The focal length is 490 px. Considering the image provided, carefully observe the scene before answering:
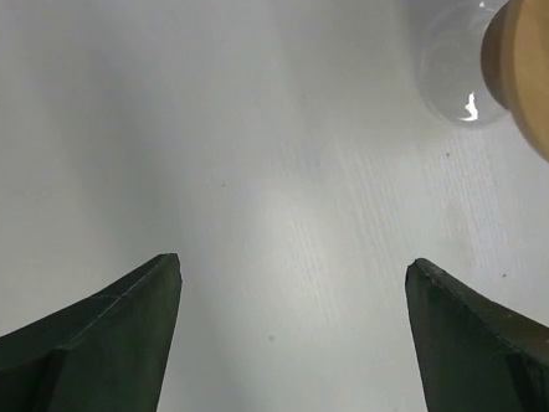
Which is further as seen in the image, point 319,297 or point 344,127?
point 319,297

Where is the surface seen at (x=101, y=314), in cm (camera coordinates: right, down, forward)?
(-3.5, 2.2, 9.8)

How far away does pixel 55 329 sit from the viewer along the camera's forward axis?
0.295ft

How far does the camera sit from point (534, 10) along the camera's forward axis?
19.1cm

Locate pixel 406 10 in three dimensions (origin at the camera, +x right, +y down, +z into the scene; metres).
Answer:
(0.089, -0.132, 0.324)

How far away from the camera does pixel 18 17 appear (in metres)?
0.313

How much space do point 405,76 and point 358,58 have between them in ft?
0.116

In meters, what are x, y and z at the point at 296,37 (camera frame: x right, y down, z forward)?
(0.015, -0.112, 0.324)

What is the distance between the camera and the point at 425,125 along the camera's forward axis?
34.0cm

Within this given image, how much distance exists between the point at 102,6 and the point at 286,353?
0.274 m

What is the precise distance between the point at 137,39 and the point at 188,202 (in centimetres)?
11.3

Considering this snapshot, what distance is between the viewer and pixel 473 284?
366 mm

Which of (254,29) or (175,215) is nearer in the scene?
(254,29)

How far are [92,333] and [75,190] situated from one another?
271 millimetres

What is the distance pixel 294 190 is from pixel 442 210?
110 mm

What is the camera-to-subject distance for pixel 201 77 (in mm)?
326

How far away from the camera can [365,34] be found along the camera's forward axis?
32.6 cm

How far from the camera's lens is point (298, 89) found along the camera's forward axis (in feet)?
1.086

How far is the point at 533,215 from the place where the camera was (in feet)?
1.173

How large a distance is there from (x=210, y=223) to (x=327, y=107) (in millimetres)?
115
